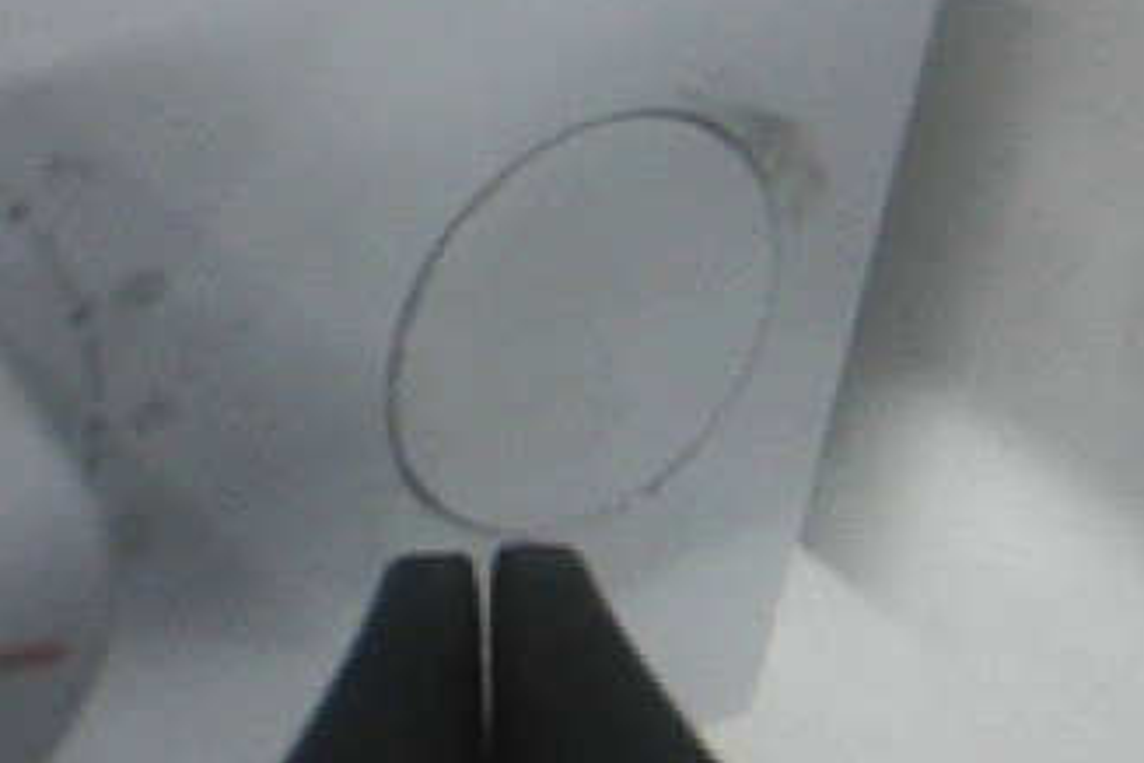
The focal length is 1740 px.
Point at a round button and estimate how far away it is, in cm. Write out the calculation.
Position in the image: (585, 316)
Edge pixels: (412, 488), (760, 163)
Apparent span = √((760 − 412)² + (488 − 163)²) = 476 px
Real span ≈ 3.4 cm
Distance from the camera = focal length × real span ÷ apparent span = 1740 × 3.4 ÷ 476 = 12.4 cm
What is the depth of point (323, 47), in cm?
10.3
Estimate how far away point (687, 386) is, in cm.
13.4
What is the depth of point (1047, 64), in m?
0.143
